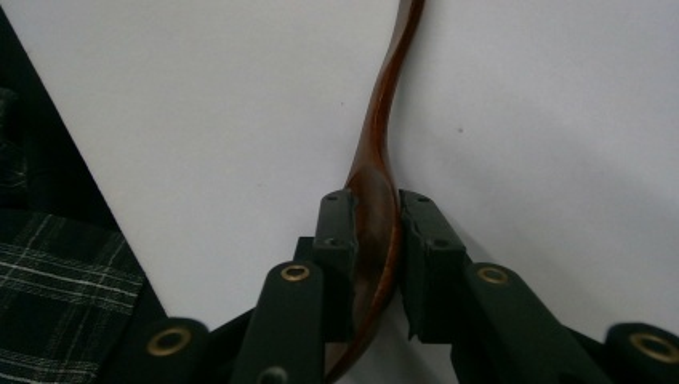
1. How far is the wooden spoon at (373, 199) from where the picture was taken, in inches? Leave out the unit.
4
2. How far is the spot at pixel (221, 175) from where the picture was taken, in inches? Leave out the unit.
5
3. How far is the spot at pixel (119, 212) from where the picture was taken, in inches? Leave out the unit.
5
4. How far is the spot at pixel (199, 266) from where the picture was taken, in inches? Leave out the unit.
5
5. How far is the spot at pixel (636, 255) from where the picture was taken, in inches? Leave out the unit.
4
